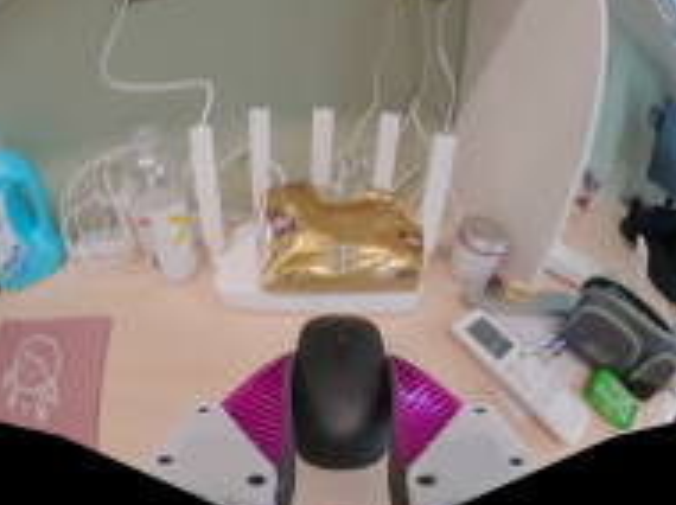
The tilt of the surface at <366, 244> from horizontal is 56 deg.
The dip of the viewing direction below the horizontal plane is 37 deg.
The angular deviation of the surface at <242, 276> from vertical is 87 deg.
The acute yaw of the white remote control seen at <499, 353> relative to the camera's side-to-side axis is 54 deg.
